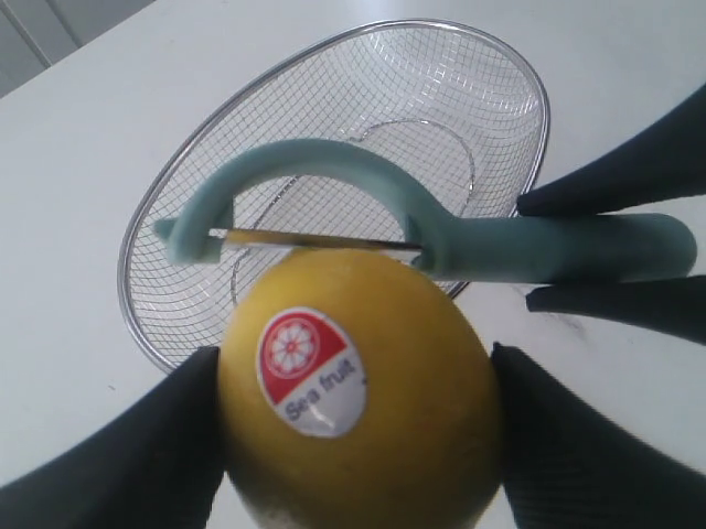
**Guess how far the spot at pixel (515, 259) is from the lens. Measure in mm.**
131 millimetres or so.

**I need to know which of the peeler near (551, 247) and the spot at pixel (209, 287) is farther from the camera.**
The spot at pixel (209, 287) is more distant.

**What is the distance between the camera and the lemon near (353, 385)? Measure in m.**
Depth: 0.093 metres.

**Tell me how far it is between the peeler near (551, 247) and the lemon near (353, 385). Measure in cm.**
It's about 6.6 centimetres.

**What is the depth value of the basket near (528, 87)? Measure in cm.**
Depth: 36.8 centimetres.

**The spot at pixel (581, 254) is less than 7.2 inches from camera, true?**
Yep

